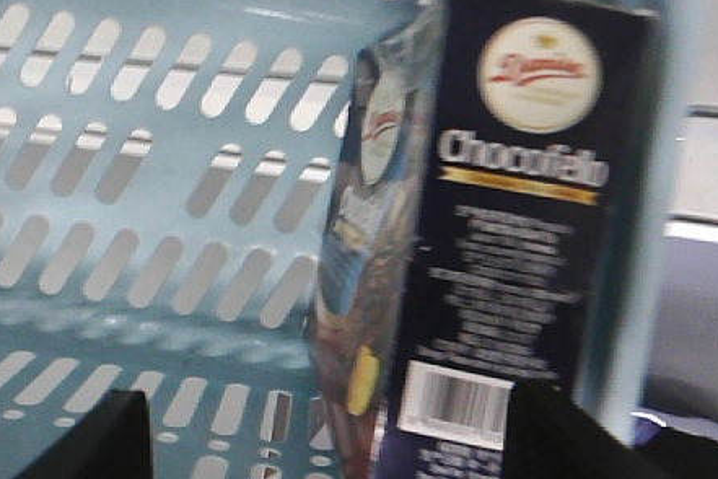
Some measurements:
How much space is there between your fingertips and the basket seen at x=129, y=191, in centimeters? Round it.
Approx. 21 centimeters.
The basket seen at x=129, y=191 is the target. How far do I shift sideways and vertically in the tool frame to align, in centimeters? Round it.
7 centimeters left; 2 centimeters down.
